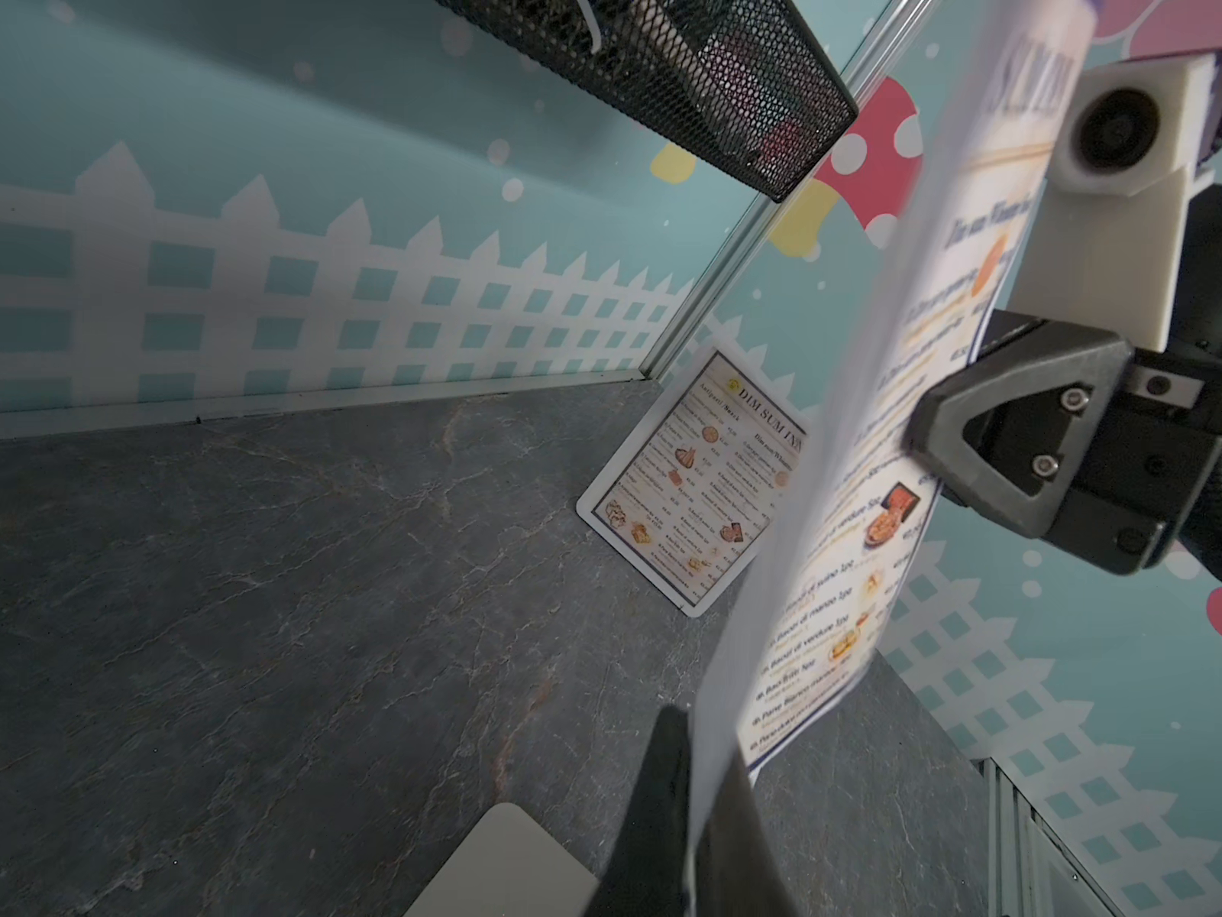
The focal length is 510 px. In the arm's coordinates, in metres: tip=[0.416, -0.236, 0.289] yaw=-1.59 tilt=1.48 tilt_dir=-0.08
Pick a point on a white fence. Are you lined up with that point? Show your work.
White fence: pixel (114, 221)
Spot straight below the gripper: (684, 735)
Gap right in the picture ~ -0.280 m
Gap up in the picture ~ 0.249 m
Picture right, in the arm's axes = (cos(yaw), sin(yaw)) = (cos(-1.59), sin(-1.59)) = (-0.019, -1.000)
Picture up, in the arm's axes = (-sin(yaw), cos(yaw)) = (1.000, -0.019)
Move = gap right * picture right + gap up * picture up = -0.280 * (-0.019, -1.000) + 0.249 * (1.000, -0.019) = (0.254, 0.275) m
New position = tip + move = (0.416, -0.236) + (0.254, 0.275) = (0.670, 0.039) m
Length of the move = sqrt(0.254**2 + 0.275**2) = 0.374 m
Lined up (within 0.02 m)? 0.374 >= 0.02, so no
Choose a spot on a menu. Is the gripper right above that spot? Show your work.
Menu: pixel (684, 498)
Spot straight below the gripper: (684, 735)
Gap right in the picture ~ 0.127 m
Gap up in the picture ~ 0.343 m
Picture right, in the arm's axes = (cos(yaw), sin(yaw)) = (cos(-1.59), sin(-1.59)) = (-0.019, -1.000)
Picture up, in the arm's axes = (-sin(yaw), cos(yaw)) = (1.000, -0.019)
Move = gap right * picture right + gap up * picture up = 0.127 * (-0.019, -1.000) + 0.343 * (1.000, -0.019) = (0.341, -0.134) m
New position = tip + move = (0.416, -0.236) + (0.341, -0.134) = (0.757, -0.370) m
Length of the move = sqrt(0.341**2 + (-0.134)**2) = 0.366 m
Lined up (within 0.02 m)? 0.366 >= 0.02, so no
